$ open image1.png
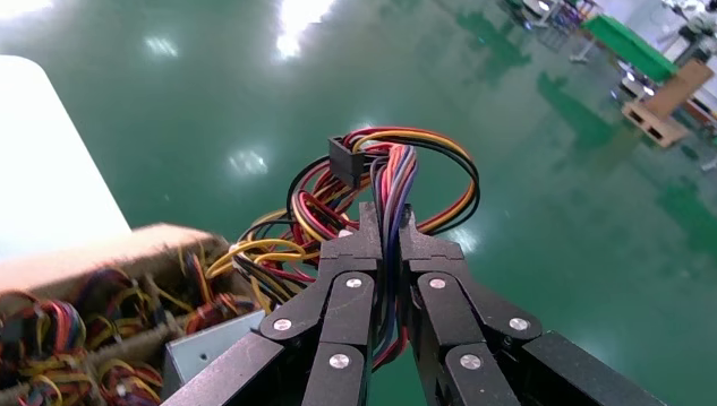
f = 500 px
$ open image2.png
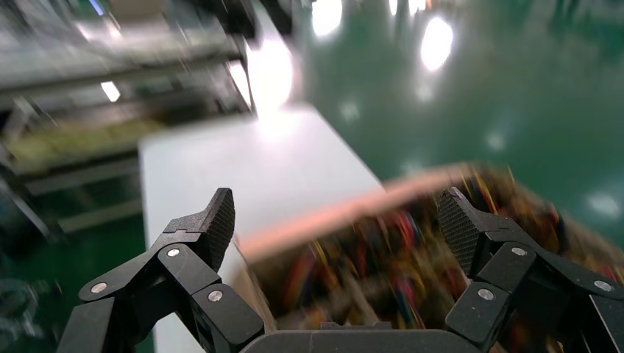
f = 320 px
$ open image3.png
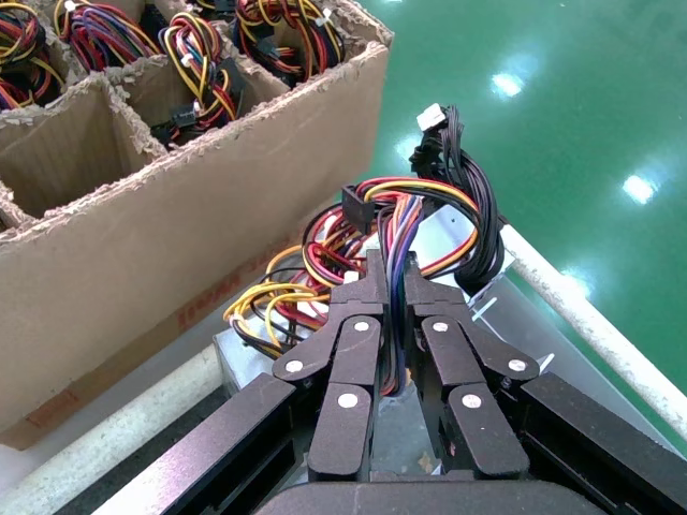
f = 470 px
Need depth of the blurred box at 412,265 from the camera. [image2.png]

0.356 m

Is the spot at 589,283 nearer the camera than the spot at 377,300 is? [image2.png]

Yes

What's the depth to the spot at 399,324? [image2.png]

0.329 m

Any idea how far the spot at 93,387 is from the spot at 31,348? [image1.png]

0.063 m

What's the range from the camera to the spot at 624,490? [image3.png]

0.076 m

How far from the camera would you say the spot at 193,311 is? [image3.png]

0.390 m

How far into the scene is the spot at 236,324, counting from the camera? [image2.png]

0.072 m

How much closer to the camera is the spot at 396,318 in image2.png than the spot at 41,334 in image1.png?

0.091 m

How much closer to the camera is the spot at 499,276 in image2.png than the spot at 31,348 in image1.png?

0.336 m

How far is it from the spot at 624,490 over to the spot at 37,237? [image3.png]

0.256 m

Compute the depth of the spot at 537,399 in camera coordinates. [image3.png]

0.089 m

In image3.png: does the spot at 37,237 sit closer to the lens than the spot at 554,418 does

No

